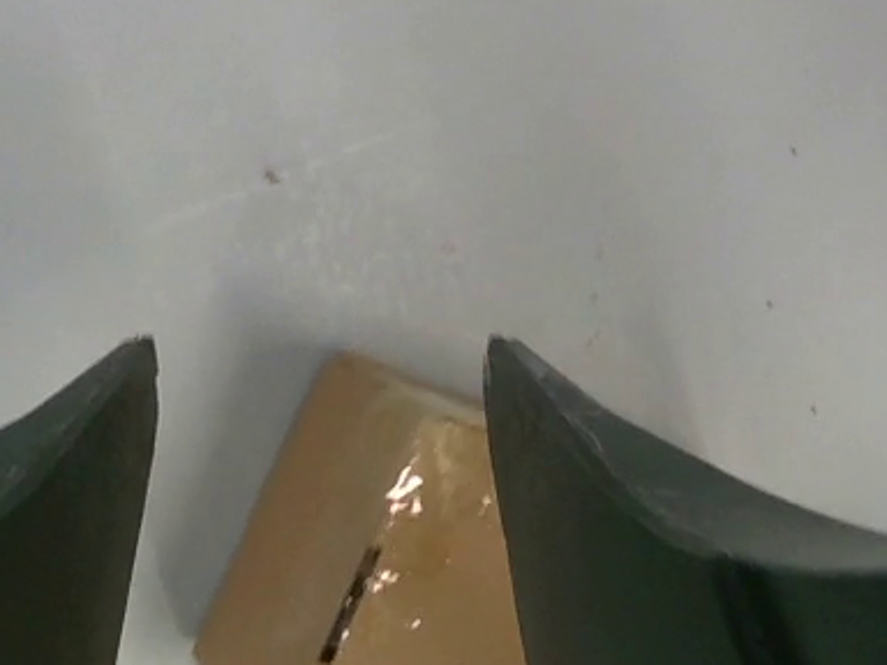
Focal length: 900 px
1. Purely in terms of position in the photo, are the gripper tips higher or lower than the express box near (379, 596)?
The gripper tips are higher in the photo.
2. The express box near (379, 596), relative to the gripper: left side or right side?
Should be right.
